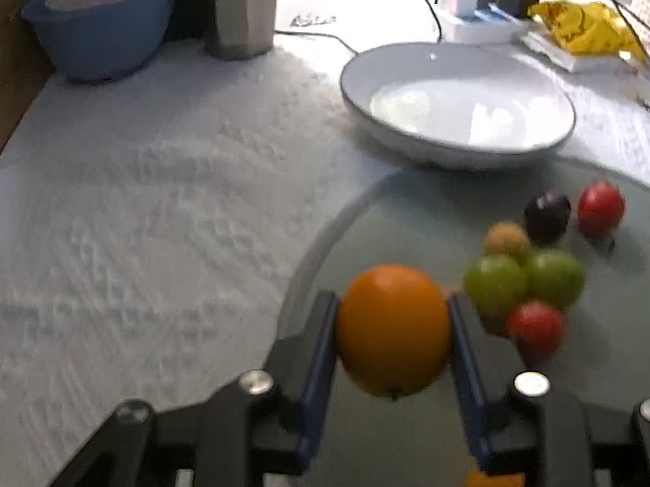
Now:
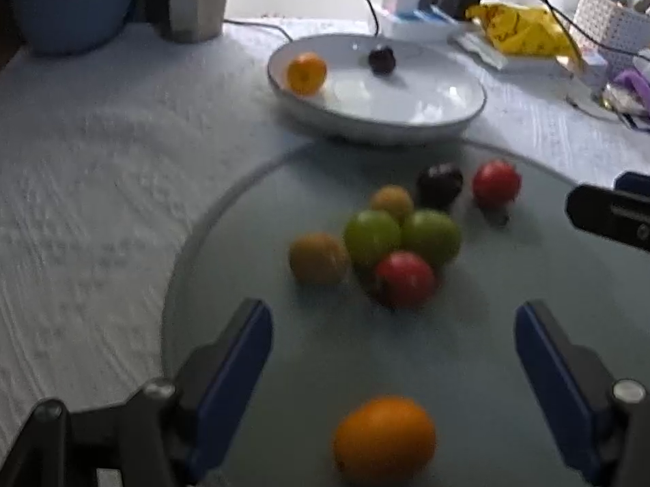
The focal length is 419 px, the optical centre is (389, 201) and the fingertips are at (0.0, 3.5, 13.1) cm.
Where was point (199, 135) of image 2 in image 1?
[273, 169]
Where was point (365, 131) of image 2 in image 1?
[461, 158]
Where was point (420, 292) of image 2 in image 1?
[553, 342]
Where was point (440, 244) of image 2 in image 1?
[565, 287]
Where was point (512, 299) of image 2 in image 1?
[630, 334]
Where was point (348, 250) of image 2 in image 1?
[473, 303]
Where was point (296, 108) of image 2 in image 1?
[381, 134]
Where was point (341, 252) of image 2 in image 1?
[465, 305]
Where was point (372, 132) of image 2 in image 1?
[469, 158]
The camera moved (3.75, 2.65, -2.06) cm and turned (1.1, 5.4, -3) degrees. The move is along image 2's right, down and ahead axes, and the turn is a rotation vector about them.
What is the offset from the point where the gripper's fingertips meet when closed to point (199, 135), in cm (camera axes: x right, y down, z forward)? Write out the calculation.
In image 1: (273, 169)
Lens distortion: too large to triangulate
Depth by eye ≈ 27.0 cm
Right of the camera ≈ -13.3 cm
Down from the camera ≈ -4.6 cm
From the fingertips = (right, down, depth) - fingertips = (-13.3, -4.6, 27.0) - (0.0, 3.5, 13.1) = (-13.3, -8.1, 13.9) cm
Between the fingers? no
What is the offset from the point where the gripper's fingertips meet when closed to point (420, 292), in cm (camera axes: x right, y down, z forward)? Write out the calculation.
In image 1: (553, 342)
Lens distortion: too large to triangulate
Depth by eye ≈ 18.8 cm
Right of the camera ≈ 1.5 cm
Down from the camera ≈ 4.2 cm
From the fingertips = (right, down, depth) - fingertips = (1.5, 4.2, 18.8) - (0.0, 3.5, 13.1) = (1.5, 0.7, 5.7) cm
Between the fingers? no
